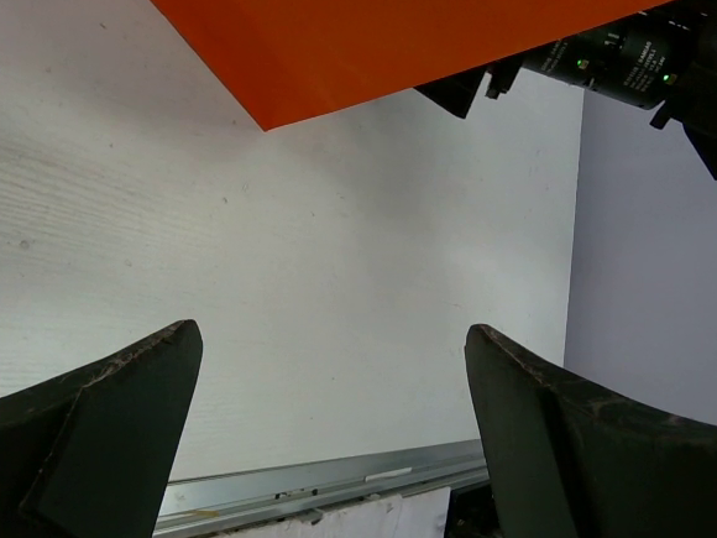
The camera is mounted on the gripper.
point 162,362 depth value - 12.0 centimetres
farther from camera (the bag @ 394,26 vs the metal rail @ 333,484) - the metal rail
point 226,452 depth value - 33.6 centimetres
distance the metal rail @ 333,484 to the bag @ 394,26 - 35.5 centimetres
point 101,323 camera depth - 27.5 centimetres
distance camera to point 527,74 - 68.3 centimetres
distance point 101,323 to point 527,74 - 63.6 centimetres
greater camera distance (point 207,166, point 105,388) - point 207,166
